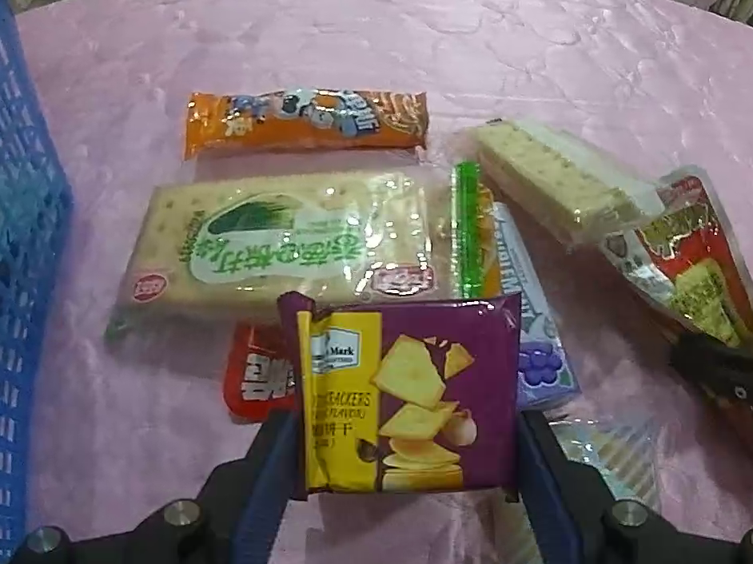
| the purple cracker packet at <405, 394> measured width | 0.055 meters. |
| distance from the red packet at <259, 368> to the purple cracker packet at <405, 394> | 0.063 meters. |
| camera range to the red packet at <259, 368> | 0.159 meters. |
